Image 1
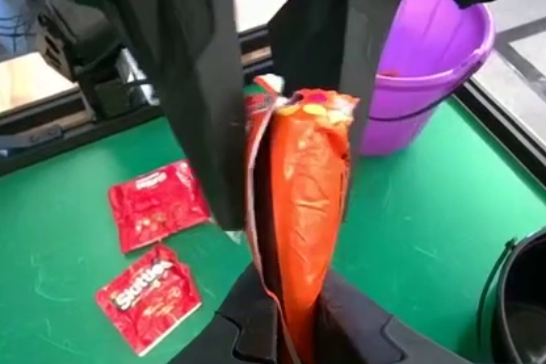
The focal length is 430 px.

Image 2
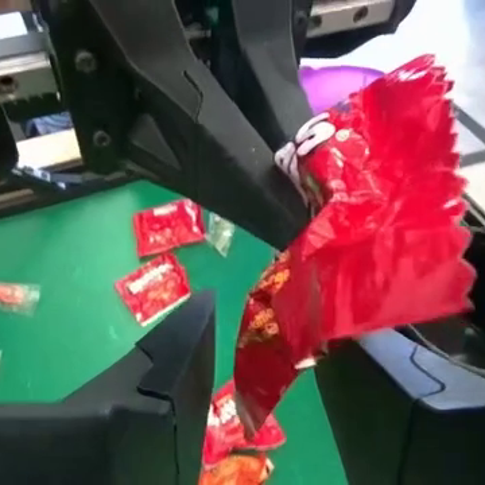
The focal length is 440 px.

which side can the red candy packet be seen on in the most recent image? left
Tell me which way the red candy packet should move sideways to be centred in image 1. right
